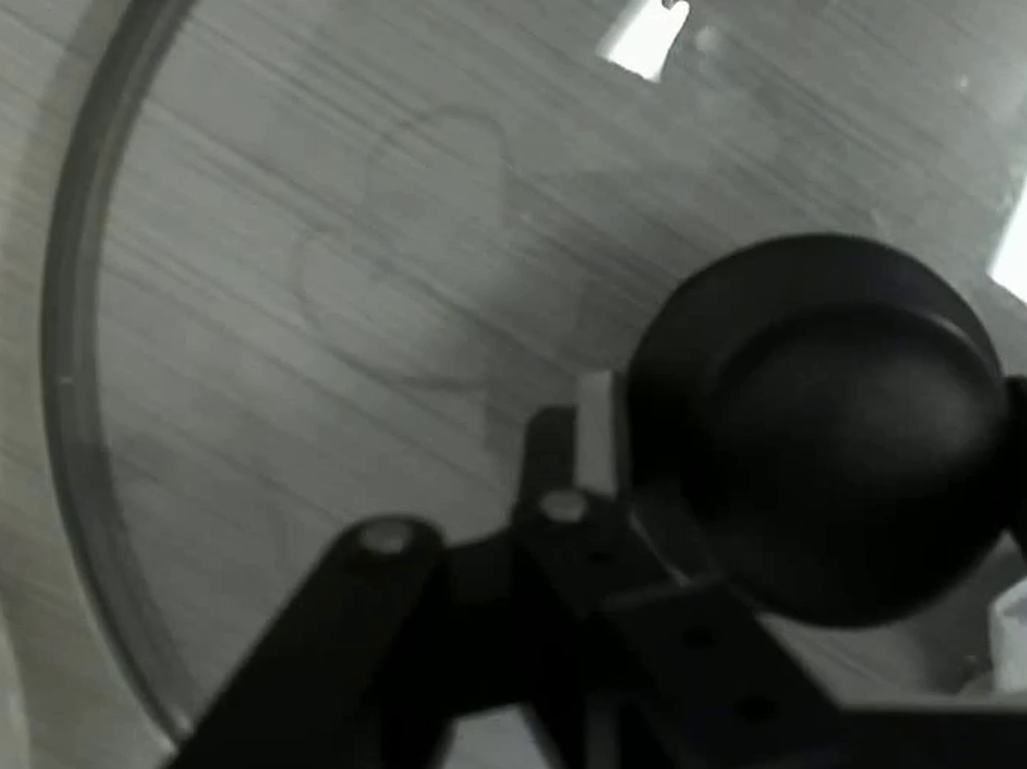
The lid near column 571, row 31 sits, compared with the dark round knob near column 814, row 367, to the left in the photo.
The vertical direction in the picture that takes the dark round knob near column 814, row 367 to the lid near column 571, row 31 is up.
